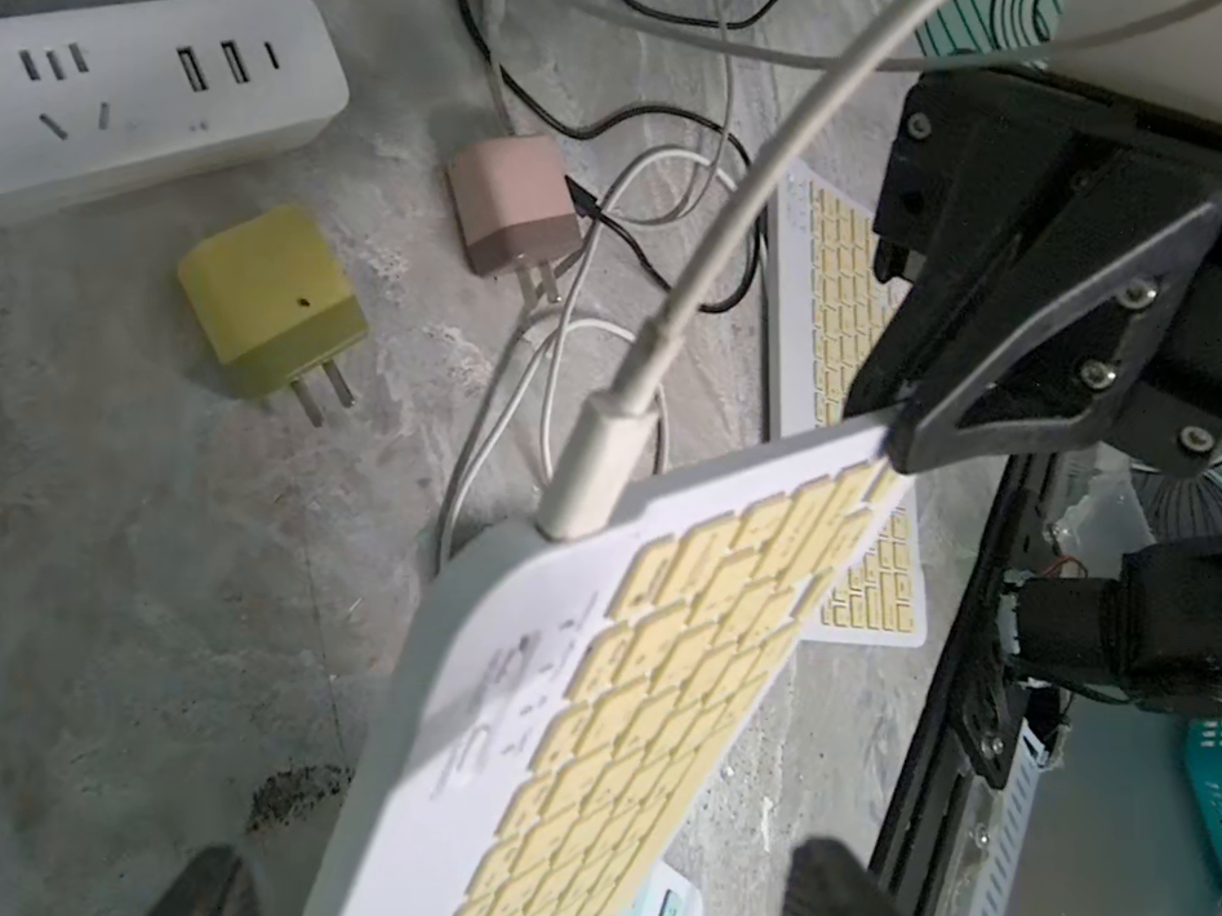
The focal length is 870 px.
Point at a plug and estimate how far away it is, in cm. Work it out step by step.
Location: (263, 281)
Opposite edges: (216, 354), (352, 289)
Apparent span = sqrt((352 - 216)**2 + (354 - 289)**2) = 151 px
Actual span ~ 4.5 cm
Depth = focal length * actual span / apparent span = 870 * 4.5 / 151 = 25.9 cm
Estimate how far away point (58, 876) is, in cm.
23.0
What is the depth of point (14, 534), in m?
0.235
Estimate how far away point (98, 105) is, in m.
0.237
